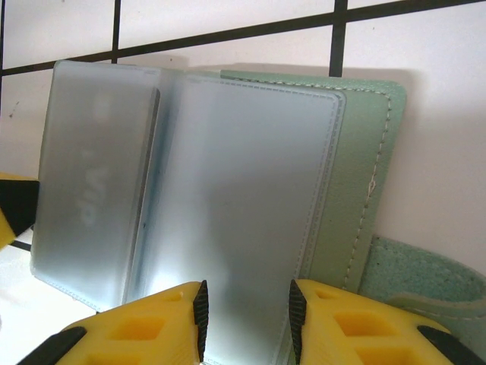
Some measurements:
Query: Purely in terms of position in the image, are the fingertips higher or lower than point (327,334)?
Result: In the image, the fingertips appear higher than point (327,334).
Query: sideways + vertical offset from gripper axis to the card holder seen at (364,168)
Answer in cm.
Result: Aligning the claw with the card holder seen at (364,168) in the tool frame takes 3.1 centimetres right and 4.0 centimetres up.
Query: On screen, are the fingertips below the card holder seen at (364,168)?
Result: Yes.
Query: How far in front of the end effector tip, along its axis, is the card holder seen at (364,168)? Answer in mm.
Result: The card holder seen at (364,168): 7 millimetres.
